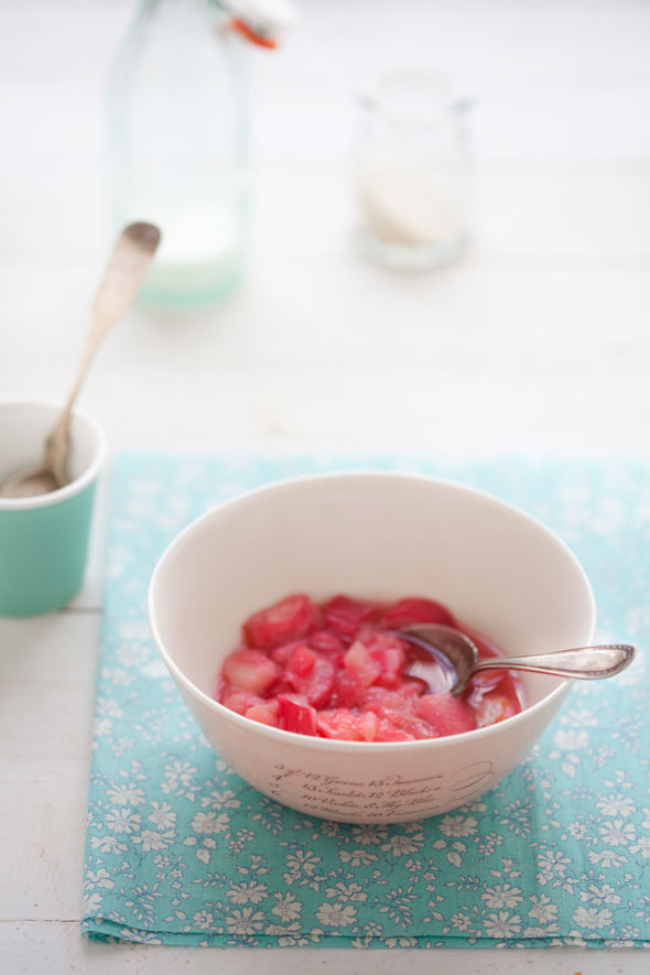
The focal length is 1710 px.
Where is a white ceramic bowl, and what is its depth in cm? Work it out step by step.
Position in the image: (367, 565)
Edges: (152, 621), (592, 628)
Apparent span = √((592 - 152)² + (628 - 621)²) = 440 px
True span ≈ 15.7 cm
Depth = focal length × true span / apparent span = 1710 × 15.7 / 440 = 61.0 cm
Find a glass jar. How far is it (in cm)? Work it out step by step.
Position in the image: (412, 171)
Edges: (412, 72), (412, 266)
Apparent span = 266 - 72 = 194 px
True span ≈ 9.9 cm
Depth = focal length × true span / apparent span = 1710 × 9.9 / 194 = 87.3 cm
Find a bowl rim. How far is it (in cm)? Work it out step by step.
Position in the image: (338, 743)
Edges: (147, 610), (593, 627)
Apparent span = √((593 - 147)² + (627 - 610)²) = 446 px
True span ≈ 13.8 cm
Depth = focal length × true span / apparent span = 1710 × 13.8 / 446 = 52.9 cm
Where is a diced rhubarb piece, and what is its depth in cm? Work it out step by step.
Position in the image: (282, 623)
Edges: (246, 637), (317, 608)
Apparent span = √((317 - 246)² + (637 - 608)²) = 77 px
True span ≈ 2.8 cm
Depth = focal length × true span / apparent span = 1710 × 2.8 / 77 = 62.2 cm
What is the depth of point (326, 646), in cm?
61.4
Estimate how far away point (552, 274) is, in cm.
88.7
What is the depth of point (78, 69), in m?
1.061
